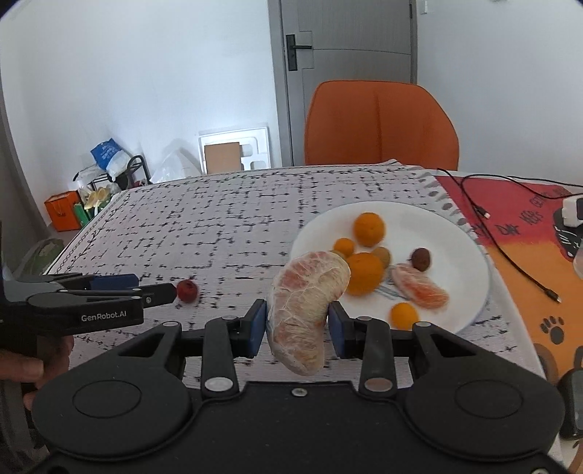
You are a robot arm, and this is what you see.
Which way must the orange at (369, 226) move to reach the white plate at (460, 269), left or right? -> Right.
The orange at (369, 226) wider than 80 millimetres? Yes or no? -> No.
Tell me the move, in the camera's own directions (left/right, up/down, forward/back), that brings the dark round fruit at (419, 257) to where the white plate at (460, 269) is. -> Right by 44 millimetres; down by 13 millimetres; back by 15 millimetres.
